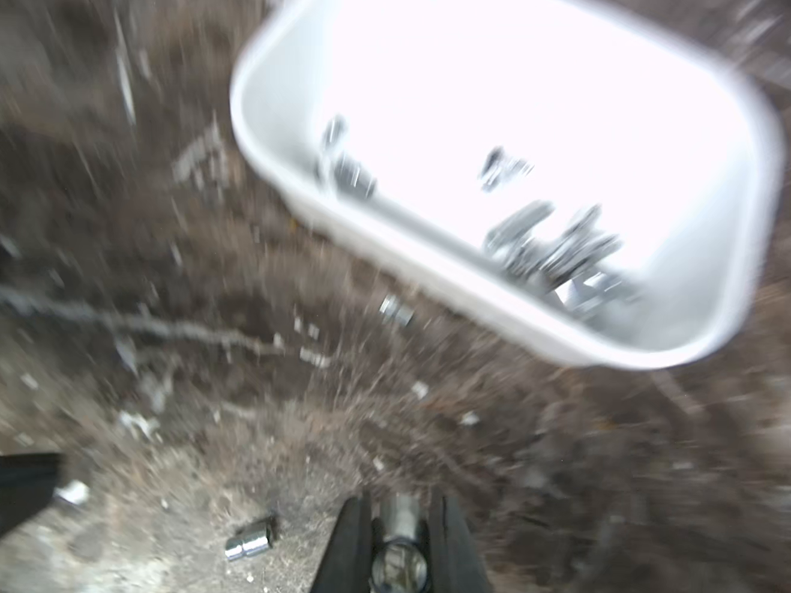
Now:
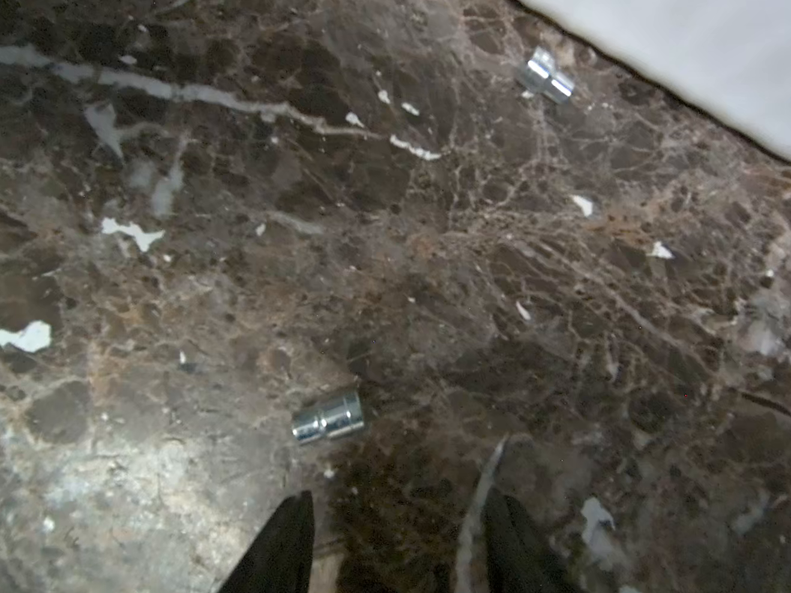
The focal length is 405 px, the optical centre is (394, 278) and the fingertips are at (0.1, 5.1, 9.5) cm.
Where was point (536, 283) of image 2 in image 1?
[387, 444]
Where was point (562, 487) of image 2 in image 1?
[398, 585]
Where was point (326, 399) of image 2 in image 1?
[250, 528]
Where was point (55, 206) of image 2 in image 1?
[94, 406]
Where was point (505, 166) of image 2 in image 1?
[370, 367]
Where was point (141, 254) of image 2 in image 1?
[144, 436]
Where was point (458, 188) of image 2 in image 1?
[340, 382]
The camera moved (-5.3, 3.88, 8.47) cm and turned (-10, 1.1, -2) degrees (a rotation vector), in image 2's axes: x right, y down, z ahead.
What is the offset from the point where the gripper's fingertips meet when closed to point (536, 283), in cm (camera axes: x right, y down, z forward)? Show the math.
Match in image 1: (387, 444)
Lens distortion: small
Without the rotation = (387, 444) rotated by (10, -1.1, 2) degrees = (375, 366)
Parallax in x = 375 − 536 = -161 px
Pixels from centre = 375 − 394 = -19 px
Depth = (focal length × move right − pixels from centre × move ahead) / parallax = (405 × (-5.3) − (-19) × 8.47) / (-161) = (-2146.5 − (-160.93)) / (-161) = -1985.57 / (-161) = 12.3 cm
Right of the camera = (x − centre x) × depth / focal length = (536 − 394) × 12.3 / 405 = 4.3 cm
Down from the camera = (y − centre y) × depth / focal length = (283 − 278) × 12.3 / 405 = 0.2 cm
From the fingertips = (right, down, depth) − fingertips = (4.3, 0.2, 12.3) − (0.1, 5.1, 9.5) = (4.2, -4.9, 2.8) cm
Is that point where the fingertips would close? no
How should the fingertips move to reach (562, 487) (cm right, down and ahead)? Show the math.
Match in image 1: (398, 585)
Lens distortion: small
Without the rotation = (398, 585) rotated by (10, -1.1, 2) degrees = (382, 486)
Parallax in x = 382 − 562 = -180 px
Pixels from centre = 382 − 394 = -12 px
Depth = (focal length × move right − pixels from centre × move ahead) / parallax = (405 × (-5.3) − (-12) × 8.47) / (-180) = (-2146.5 − (-101.64)) / (-180) = -2044.86 / (-180) = 11.4 cm
Right of the camera ≈ 4.7 cm
Down from the camera ≈ 5.5 cm
From the fingertips = (right, down, depth) − fingertips = (4.7, 5.5, 11.4) − (0.1, 5.1, 9.5) = (4.6, 0.4, 1.9) cm
Is that point where the fingertips would close? no
